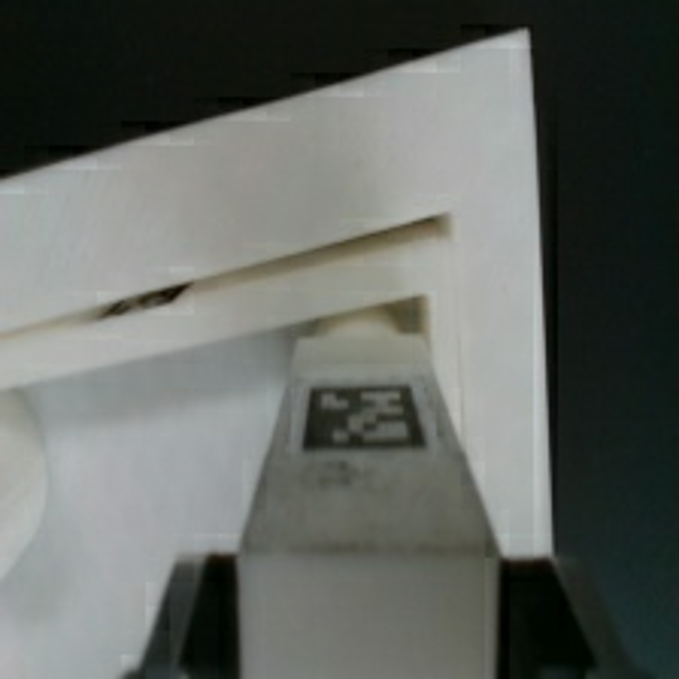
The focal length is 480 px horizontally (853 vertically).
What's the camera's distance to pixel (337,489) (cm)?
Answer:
About 6.7 centimetres.
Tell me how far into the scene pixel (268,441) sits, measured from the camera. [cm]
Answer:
Roughly 14.7 centimetres from the viewpoint.
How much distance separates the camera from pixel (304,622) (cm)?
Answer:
5.8 centimetres or so.
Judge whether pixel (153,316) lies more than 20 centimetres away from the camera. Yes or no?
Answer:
no
